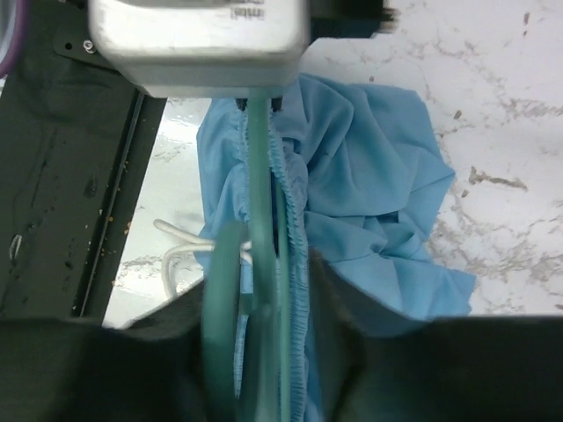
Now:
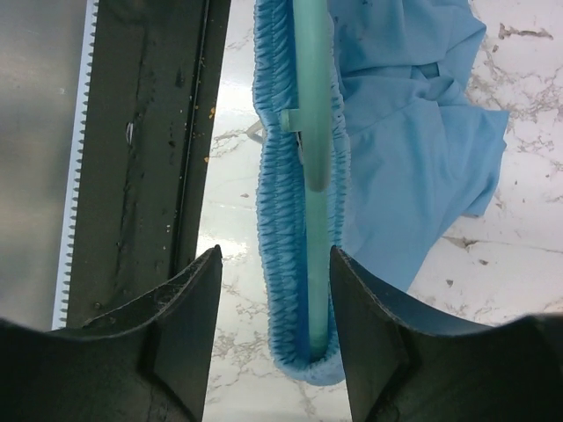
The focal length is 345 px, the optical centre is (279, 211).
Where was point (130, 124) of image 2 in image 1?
[18, 236]
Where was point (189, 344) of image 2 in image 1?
on the gripper
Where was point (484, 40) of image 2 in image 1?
[453, 183]
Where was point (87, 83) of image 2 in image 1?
out of view
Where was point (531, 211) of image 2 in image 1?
hidden
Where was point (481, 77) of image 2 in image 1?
[447, 224]
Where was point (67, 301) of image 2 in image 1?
out of view
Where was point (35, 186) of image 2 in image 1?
out of view
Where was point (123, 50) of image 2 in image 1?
[24, 146]
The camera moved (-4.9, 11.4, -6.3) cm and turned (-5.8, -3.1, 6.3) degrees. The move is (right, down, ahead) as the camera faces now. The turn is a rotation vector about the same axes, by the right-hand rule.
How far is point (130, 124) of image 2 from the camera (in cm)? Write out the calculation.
Match in image 1: (18, 236)
Lens distortion: small
With the camera's turn undone = (18, 236) rotated by (5.8, 3.1, -6.3) degrees = (50, 227)
Disparity in y = 227 − 124 = 103 px
Pixels from centre = 227 − 211 = 16 px
Depth = (focal length × move down − pixels from centre × move ahead) ÷ disparity = (345 × 11.4 − 16 × (-6.3)) ÷ 103 = (3933 − (-100.8)) ÷ 103 = 4033.8 ÷ 103 = 39.2 cm
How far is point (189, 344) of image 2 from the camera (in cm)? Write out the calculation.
Match in image 1: it moves with the camera, so can't triangulate
Depth ≈ 9.5 cm
